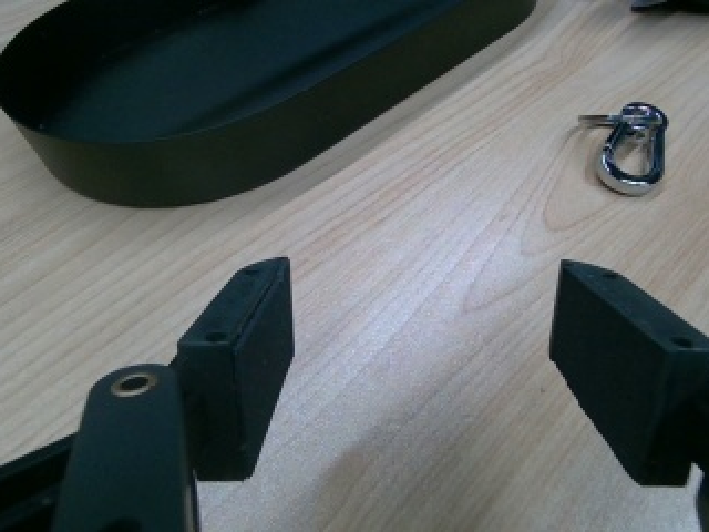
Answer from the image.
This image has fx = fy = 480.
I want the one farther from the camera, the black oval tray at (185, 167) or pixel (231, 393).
The black oval tray at (185, 167).
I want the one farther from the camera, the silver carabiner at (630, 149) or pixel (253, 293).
The silver carabiner at (630, 149).
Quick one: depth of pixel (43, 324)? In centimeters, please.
About 16.1 centimeters.
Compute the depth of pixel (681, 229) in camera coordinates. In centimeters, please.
About 15.9 centimeters.
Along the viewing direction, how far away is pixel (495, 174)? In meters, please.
About 0.184 meters.
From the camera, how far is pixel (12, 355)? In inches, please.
About 6.1 inches.
